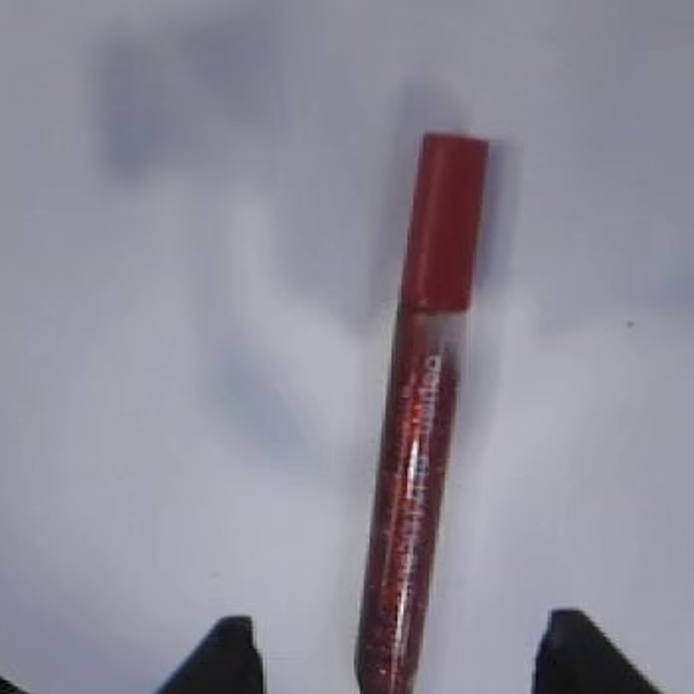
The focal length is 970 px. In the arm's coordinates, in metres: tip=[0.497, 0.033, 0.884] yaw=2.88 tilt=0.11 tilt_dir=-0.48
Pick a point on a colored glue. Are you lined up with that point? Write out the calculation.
Colored glue: at (418, 455)
Where the gripper would land: (428, 411)
Offset right in the image ≈ -0.002 m
Offset up in the image ≈ -0.010 m
Image right, in the arm's axes = (cos(yaw), sin(yaw)) = (cos(2.88), sin(2.88)) = (-0.966, 0.259)
Image up, in the arm's axes = (-sin(yaw), cos(yaw)) = (-0.259, -0.966)
Move = offset right × image right + offset up × image up = -0.002 × (-0.966, 0.259) + (-0.010) × (-0.259, -0.966) = (0.005, 0.009) m
Goal = tip + move = (0.497, 0.033) + (0.005, 0.009) = (0.502, 0.042) m
Distance to move = √(0.005² + 0.009²) = 0.010 m
Lined up (within 0.02 m)? 0.010 < 0.02, so yes
